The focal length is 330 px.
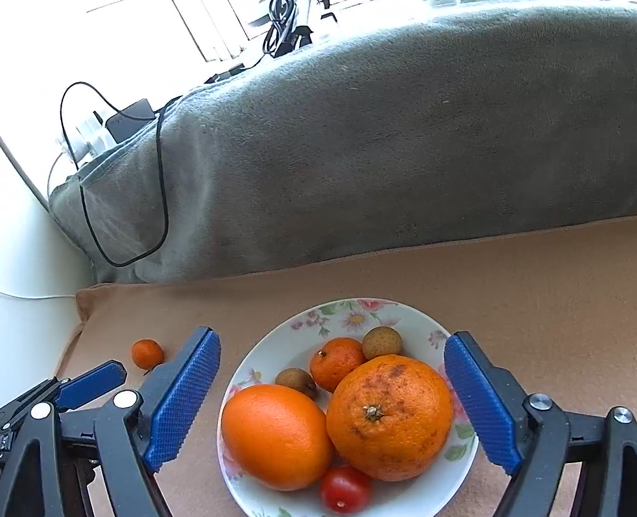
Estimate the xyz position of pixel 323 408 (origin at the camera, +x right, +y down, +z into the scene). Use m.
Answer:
(0.003, 0.108, 0.218)

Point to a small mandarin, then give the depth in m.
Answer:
(336, 362), 0.207 m

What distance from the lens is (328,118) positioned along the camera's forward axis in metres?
0.20

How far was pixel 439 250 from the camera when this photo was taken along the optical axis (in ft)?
0.87

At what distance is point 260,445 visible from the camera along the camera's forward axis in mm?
161

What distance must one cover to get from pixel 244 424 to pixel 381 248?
0.611 feet

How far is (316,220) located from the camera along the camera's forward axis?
0.866 feet

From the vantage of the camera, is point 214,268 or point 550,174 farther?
point 214,268

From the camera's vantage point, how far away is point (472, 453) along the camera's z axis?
13.8 cm

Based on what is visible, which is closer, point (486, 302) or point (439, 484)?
point (439, 484)

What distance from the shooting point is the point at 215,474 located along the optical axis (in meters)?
0.21

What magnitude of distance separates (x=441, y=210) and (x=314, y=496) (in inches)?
8.83

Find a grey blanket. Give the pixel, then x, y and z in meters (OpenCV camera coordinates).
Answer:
[434,124], at (0.072, -0.084, 0.183)

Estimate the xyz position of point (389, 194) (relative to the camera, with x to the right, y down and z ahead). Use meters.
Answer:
(0.052, -0.047, 0.234)

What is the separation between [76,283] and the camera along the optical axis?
0.47 m

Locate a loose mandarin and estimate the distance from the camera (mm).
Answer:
(148, 353), 319 mm

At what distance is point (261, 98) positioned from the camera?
0.20m

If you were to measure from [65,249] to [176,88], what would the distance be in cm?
56.2

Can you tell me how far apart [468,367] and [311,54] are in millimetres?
194

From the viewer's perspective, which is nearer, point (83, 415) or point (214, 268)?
point (83, 415)

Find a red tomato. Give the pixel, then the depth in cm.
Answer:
[345,489], 14.8 cm
